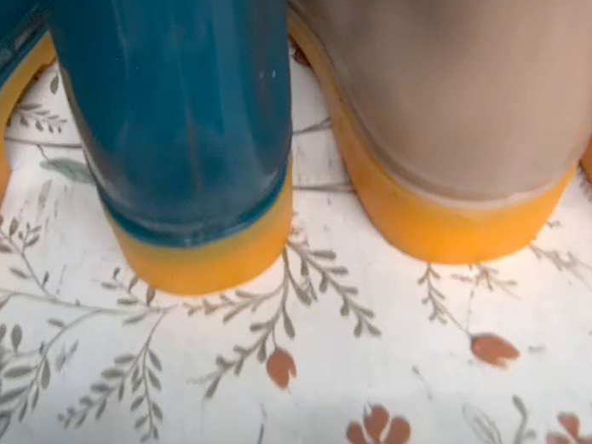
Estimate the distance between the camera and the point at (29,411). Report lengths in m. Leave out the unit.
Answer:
0.153
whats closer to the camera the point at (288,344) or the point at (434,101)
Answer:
point at (434,101)
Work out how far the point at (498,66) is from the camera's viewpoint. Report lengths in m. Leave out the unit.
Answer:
0.123
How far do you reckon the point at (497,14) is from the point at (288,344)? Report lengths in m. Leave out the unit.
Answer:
0.095
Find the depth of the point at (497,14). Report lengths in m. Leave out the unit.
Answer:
0.115
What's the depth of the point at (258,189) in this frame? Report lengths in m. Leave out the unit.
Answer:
0.146
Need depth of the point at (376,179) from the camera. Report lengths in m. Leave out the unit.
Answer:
0.167
